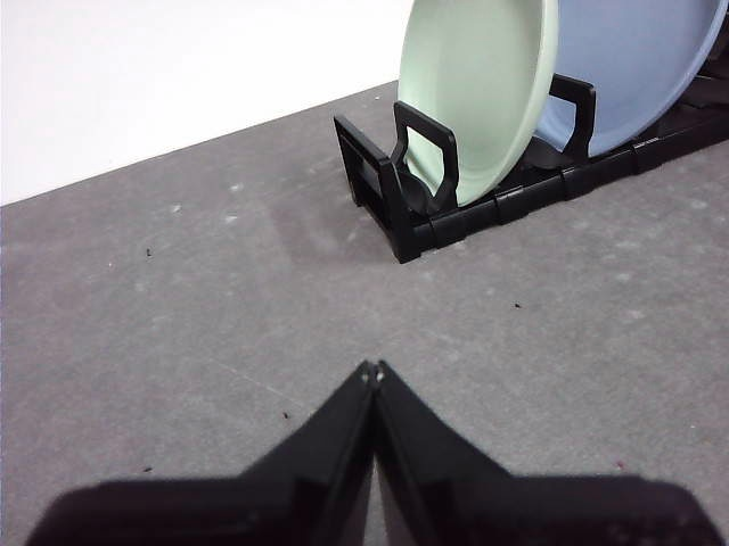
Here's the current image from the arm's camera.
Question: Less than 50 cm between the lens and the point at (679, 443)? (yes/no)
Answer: Yes

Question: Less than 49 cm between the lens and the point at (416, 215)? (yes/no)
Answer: Yes

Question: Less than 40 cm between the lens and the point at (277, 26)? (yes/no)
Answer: No

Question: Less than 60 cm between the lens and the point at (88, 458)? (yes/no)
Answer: Yes

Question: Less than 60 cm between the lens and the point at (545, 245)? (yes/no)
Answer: Yes

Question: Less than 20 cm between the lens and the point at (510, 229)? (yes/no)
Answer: No

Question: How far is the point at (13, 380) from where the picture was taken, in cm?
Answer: In this image, the depth of the point at (13, 380) is roughly 34.3 cm.

